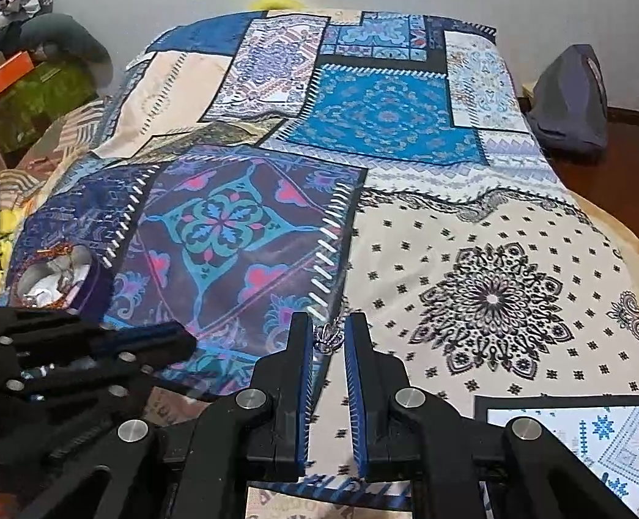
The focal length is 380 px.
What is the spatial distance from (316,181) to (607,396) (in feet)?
0.921

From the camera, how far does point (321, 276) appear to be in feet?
0.887

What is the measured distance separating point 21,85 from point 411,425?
1.764 meters

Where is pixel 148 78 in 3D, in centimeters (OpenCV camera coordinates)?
(-32.5, -33.7, 60.4)

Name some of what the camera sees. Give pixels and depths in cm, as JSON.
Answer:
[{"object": "small silver ornament", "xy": [328, 337], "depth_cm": 25.2}]

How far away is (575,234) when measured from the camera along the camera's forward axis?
0.788 ft

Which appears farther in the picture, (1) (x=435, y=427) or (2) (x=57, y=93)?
(2) (x=57, y=93)

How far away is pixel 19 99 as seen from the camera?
3.588 ft

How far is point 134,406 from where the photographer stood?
0.470ft

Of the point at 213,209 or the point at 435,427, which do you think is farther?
the point at 213,209

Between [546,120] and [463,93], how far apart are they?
0.834 m

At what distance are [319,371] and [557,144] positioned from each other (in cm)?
126.9

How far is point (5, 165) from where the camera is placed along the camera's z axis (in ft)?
4.420

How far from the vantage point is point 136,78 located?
0.606 m

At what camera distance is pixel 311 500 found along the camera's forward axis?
0.159 metres

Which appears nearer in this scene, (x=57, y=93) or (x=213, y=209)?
(x=213, y=209)

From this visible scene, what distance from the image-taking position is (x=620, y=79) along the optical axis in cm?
110.8

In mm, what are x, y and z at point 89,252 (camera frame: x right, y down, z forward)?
(-191, -3, 274)
